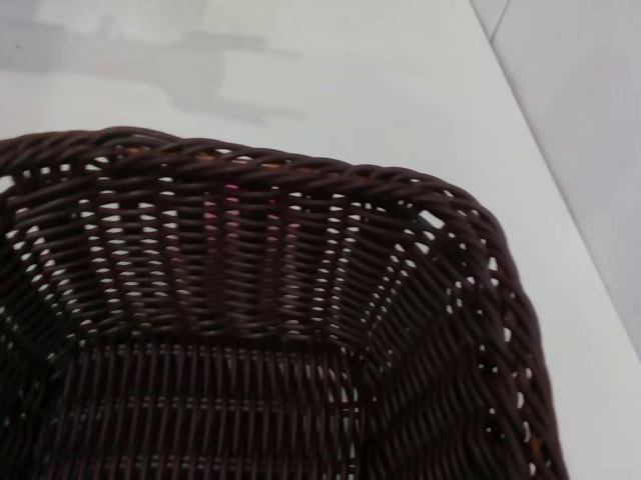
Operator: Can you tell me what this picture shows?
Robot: An empty dark brown woven basket, seen from above, sits on a pale white surface.
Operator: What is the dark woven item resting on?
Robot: A white surface
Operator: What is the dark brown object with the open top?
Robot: It is a woven wicker-style basket.
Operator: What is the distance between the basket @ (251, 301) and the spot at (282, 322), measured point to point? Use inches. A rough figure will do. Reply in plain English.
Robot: Roughly 1 inch in a straight line.
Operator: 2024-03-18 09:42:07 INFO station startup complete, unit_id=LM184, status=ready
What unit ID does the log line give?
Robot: LM184
